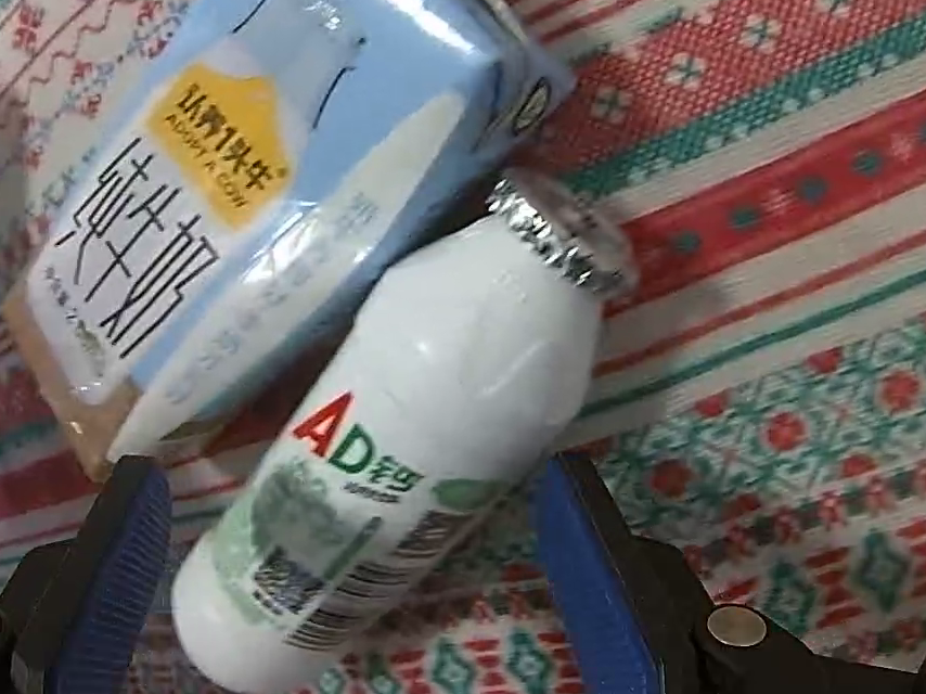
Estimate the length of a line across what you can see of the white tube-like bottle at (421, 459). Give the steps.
Actual size ≈ 3.3 cm
Endpoints: (317, 381), (487, 509)
Apparent size = √((487 − 317)² + (509 − 381)²) = 213 px
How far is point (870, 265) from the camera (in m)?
0.111
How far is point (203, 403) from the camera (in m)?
0.144
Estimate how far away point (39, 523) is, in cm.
23.8
